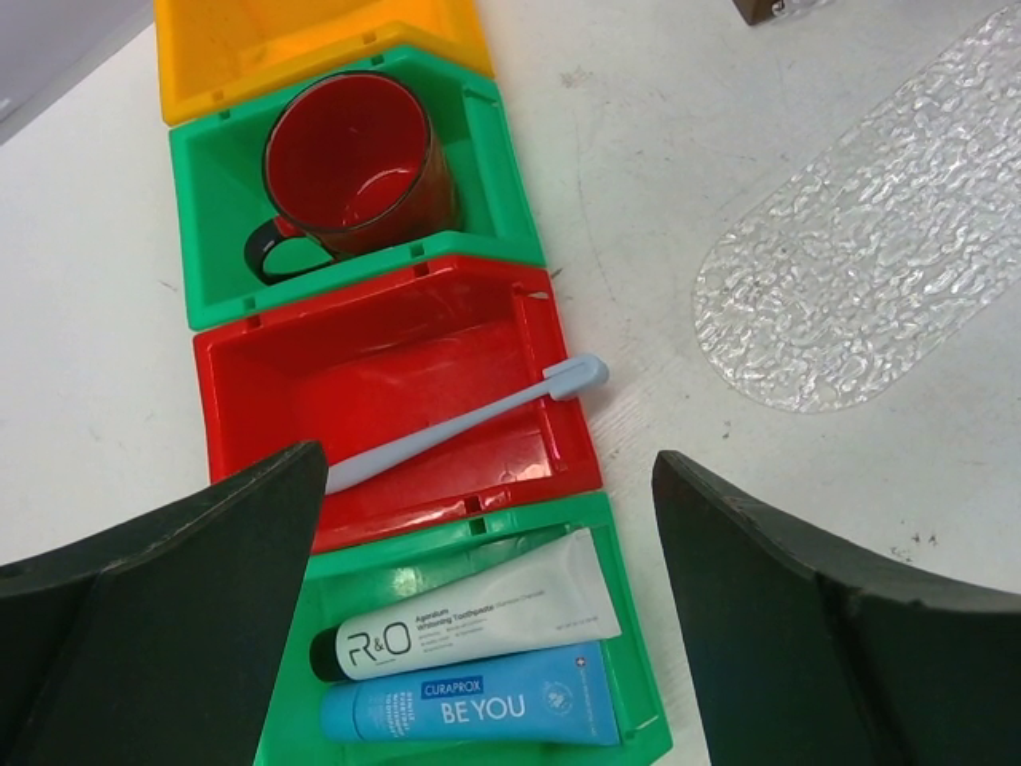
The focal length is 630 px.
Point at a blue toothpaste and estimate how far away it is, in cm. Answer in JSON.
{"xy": [473, 704], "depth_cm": 29.1}
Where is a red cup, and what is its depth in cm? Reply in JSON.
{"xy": [359, 160], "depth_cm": 36.4}
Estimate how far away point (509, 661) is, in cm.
29.4
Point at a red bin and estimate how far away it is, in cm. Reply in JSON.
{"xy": [399, 343], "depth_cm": 36.7}
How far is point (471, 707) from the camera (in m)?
0.29
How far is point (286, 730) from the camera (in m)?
0.29
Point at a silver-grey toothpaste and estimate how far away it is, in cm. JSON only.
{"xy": [479, 619], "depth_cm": 29.5}
